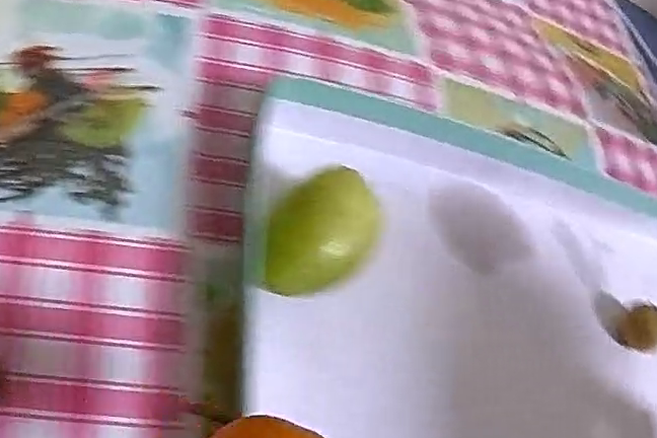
Width across the green fruit, please.
Answer: around 0.049 m
